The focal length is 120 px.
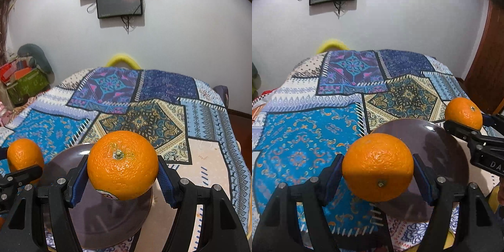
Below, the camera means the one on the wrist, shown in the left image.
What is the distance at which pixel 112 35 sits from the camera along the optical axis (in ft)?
2.876

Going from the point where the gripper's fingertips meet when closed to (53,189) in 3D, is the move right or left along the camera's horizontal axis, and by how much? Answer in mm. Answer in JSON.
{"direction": "left", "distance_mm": 43}

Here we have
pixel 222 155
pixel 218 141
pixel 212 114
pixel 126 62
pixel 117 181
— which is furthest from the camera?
pixel 126 62

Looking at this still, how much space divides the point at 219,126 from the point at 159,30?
0.991 m

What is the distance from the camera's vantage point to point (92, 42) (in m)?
0.941

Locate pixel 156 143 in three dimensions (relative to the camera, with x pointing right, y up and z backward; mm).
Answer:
(64, -38, -248)

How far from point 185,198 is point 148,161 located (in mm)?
39

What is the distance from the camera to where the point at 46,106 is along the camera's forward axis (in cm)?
34.3

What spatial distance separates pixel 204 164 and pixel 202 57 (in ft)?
3.779

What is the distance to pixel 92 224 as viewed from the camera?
12.1 centimetres

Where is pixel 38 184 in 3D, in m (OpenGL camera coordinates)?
(-0.150, -0.100, -0.148)

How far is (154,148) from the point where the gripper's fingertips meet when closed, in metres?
0.127

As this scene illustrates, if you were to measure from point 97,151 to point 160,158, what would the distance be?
2.16 inches

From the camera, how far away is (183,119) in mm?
286

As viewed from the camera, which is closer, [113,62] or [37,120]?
[37,120]

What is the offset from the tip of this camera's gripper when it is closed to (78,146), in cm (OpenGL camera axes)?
(-9.3, -0.3, -10.1)

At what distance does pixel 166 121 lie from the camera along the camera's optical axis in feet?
0.935

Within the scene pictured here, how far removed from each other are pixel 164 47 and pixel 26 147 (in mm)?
1181

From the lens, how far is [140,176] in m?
0.080

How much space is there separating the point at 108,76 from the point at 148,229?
0.470 m

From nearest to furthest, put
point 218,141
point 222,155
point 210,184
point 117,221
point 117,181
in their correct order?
point 117,181, point 117,221, point 210,184, point 222,155, point 218,141

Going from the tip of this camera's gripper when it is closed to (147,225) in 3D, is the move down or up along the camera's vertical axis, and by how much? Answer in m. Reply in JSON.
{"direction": "down", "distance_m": 0.105}

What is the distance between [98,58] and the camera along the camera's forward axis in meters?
1.064

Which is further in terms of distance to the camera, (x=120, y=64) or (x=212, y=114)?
(x=120, y=64)

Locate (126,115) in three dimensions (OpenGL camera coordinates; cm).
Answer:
(0.0, 2.7, -31.3)

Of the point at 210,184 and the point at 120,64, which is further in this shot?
the point at 120,64

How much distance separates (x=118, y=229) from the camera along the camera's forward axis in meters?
0.112
